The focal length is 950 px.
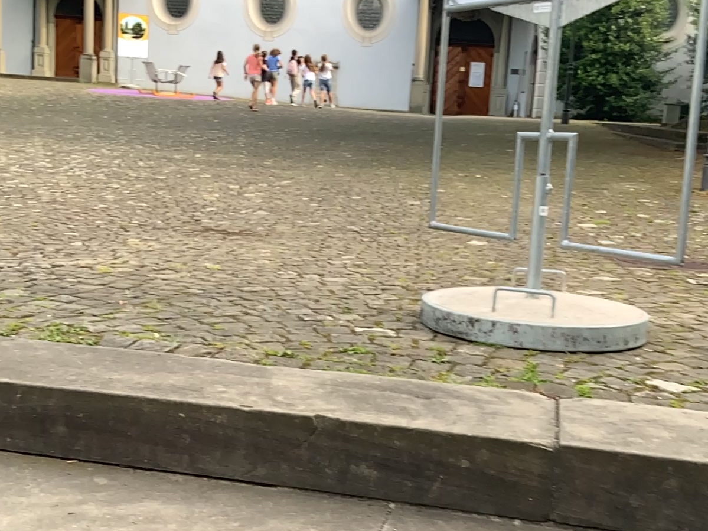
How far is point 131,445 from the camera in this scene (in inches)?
71.5

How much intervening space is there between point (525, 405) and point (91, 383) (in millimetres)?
865

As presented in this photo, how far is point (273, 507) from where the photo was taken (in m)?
1.70

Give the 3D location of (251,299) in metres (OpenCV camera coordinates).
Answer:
(-0.34, 0.11, 3.10)

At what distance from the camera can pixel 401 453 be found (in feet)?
5.62

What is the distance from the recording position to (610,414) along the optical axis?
1798mm

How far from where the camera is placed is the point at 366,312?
2.96m

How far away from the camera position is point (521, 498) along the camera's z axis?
5.47 ft

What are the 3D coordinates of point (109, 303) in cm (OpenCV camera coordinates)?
(-75, 12, 288)

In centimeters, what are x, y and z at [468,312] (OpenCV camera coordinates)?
(31, 13, 256)

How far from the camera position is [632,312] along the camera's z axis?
2.66m

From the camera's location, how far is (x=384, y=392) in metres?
1.96

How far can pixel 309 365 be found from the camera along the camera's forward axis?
2.21 meters
